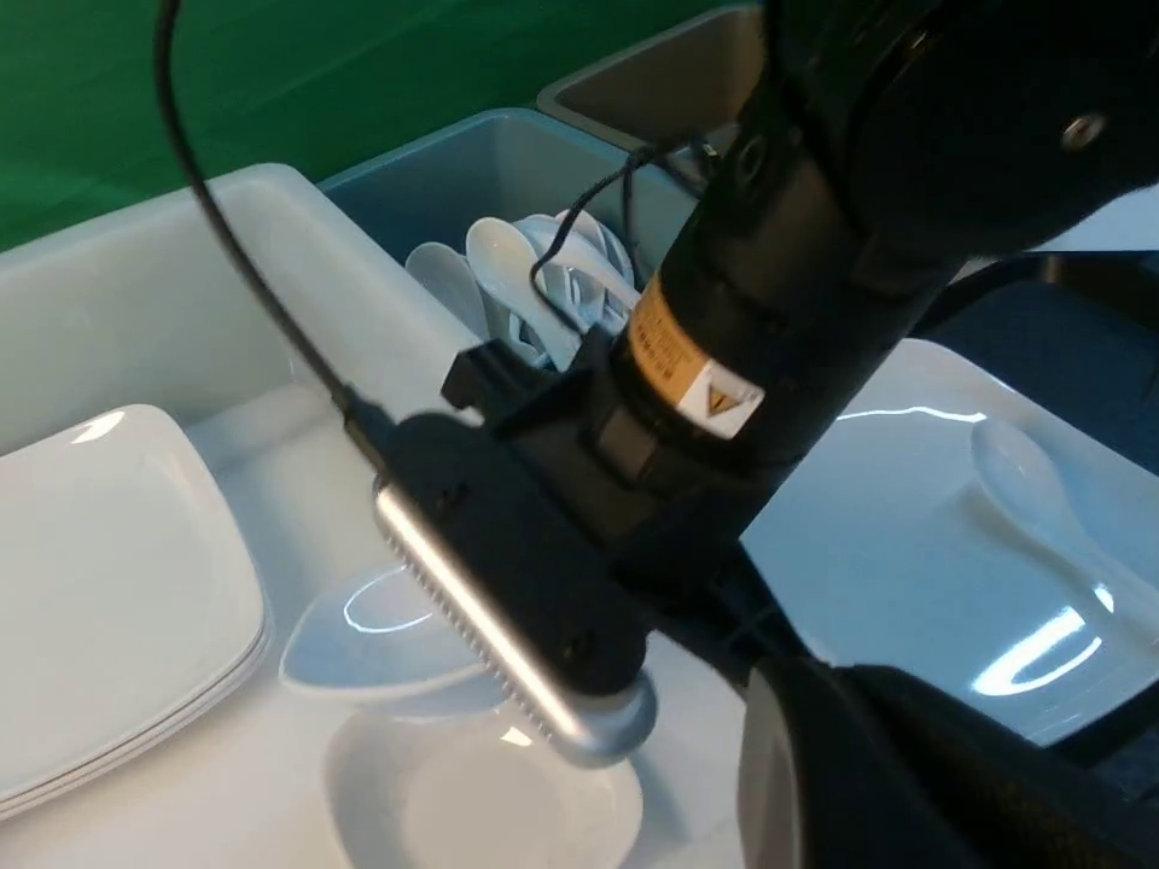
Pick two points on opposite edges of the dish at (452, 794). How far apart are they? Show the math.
Physical size: about 13.9 cm
Edge pixels: (326, 789), (640, 789)
Size in pixels = 640 - 326 = 314 px
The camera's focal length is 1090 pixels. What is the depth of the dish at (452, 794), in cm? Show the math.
Distance from the camera = focal length * physical size / size in pixels = 1090 * 13.9 / 314 = 48.3 cm
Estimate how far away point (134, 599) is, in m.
0.58
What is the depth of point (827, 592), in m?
0.55
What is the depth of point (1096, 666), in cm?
49.8
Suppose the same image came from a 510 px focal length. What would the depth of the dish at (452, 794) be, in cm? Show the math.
Distance from the camera = focal length * physical size / size in pixels = 510 * 13.9 / 314 = 22.6 cm
